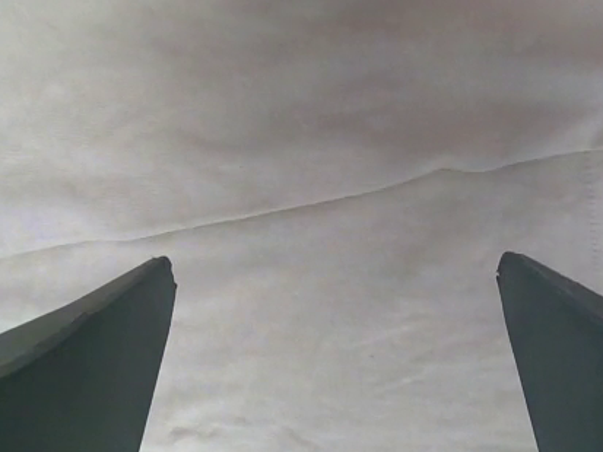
Would you say the point at column 323, row 145 or the point at column 180, row 382 is farther from the camera? Format: JSON -> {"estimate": "point at column 180, row 382"}
Would you say the point at column 110, row 34 or the point at column 592, row 413 is farther from the camera? Format: JSON -> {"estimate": "point at column 110, row 34"}
Would you say the point at column 444, row 123 or the point at column 428, row 414 is farther from the camera? Format: JSON -> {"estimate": "point at column 428, row 414"}
